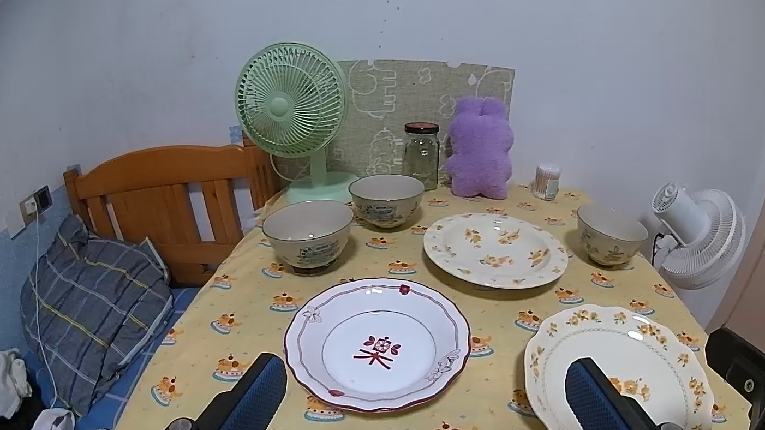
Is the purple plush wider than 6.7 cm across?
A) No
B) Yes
B) Yes
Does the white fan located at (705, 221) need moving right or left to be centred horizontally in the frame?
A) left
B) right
A) left
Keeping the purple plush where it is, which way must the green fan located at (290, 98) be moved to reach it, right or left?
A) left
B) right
B) right
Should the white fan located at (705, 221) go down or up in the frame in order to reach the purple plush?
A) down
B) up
B) up
